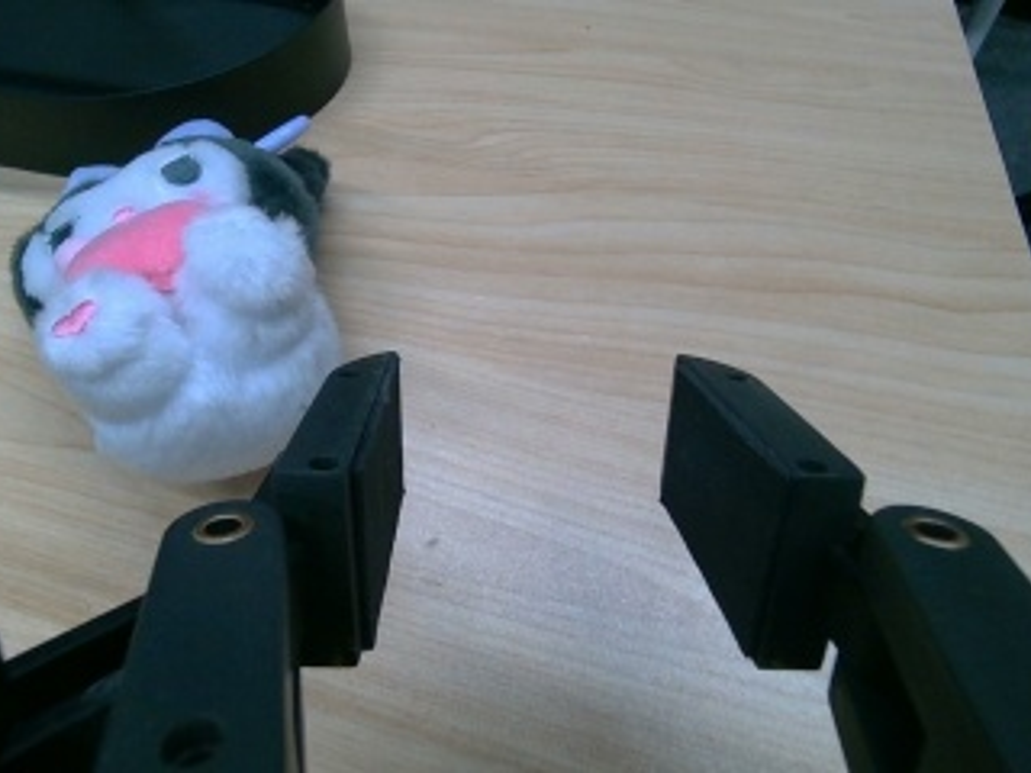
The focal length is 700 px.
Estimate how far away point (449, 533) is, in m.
0.15
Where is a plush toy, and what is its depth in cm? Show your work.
Location: (175, 314)
Opposite edges: (31, 321), (319, 288)
Span in pixels = sqrt((319 - 31)**2 + (321 - 288)**2) = 290 px
True span ~ 4.9 cm
Depth = focal length * true span / span in pixels = 700 * 4.9 / 290 = 11.8 cm
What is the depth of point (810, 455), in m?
0.08
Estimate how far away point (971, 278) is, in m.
0.20
